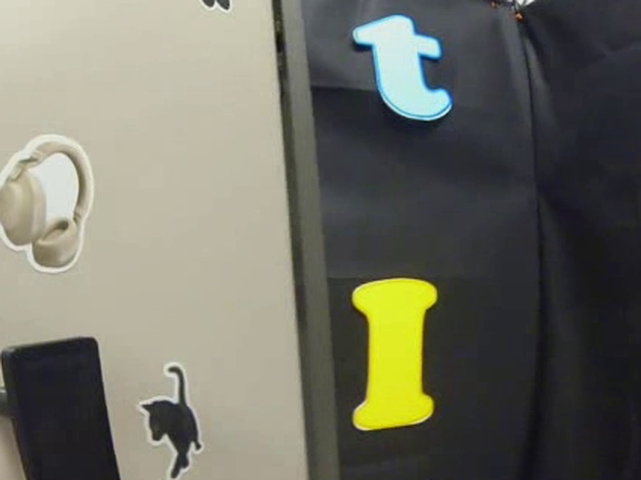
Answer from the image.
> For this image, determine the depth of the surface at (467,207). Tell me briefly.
I'd estimate 93.2 cm.
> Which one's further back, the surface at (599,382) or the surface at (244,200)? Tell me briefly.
The surface at (599,382) is farther.
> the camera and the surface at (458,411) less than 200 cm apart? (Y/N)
Y.
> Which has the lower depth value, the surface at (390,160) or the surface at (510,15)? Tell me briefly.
The surface at (390,160) is closer to the camera.
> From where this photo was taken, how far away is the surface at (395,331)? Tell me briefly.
That's 85.3 cm.
